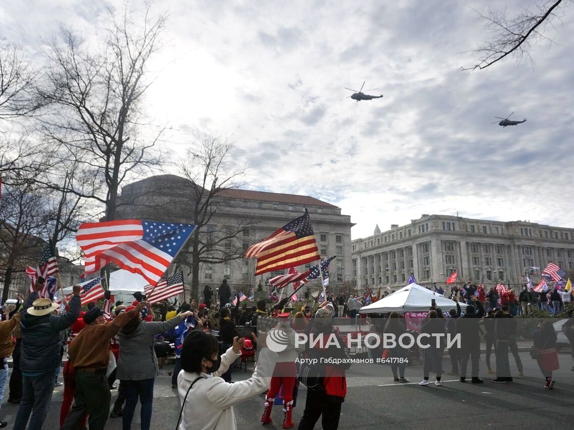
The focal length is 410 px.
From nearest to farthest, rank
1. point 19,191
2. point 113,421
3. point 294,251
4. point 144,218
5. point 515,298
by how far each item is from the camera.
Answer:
point 113,421
point 294,251
point 19,191
point 144,218
point 515,298

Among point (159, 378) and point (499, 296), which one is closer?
point (159, 378)

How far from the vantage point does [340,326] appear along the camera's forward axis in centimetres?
2039

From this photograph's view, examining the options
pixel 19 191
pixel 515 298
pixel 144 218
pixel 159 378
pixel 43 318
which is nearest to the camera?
pixel 43 318

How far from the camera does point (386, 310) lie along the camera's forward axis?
623 inches

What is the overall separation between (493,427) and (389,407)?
1946 millimetres

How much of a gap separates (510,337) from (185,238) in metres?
9.33

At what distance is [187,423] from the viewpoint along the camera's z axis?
9.74 feet

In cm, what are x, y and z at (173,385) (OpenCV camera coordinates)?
(-277, 415, 1002)

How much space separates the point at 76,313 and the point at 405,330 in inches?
390

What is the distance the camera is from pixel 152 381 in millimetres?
5863

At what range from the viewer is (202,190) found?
32625 mm

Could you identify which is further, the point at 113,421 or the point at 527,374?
the point at 527,374

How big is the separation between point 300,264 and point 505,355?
6.33 metres

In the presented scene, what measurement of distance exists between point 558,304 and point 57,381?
1122 inches

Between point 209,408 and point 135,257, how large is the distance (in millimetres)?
4359

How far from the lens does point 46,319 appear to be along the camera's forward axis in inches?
233

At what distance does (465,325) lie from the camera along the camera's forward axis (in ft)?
37.5

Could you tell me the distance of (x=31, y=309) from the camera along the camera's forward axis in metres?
5.89

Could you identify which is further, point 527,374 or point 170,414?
point 527,374

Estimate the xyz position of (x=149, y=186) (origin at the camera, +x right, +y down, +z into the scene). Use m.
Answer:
(-7.72, -1.60, 23.22)

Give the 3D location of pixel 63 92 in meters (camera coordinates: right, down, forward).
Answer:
(-11.03, -6.04, 20.36)

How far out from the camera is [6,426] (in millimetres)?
6925
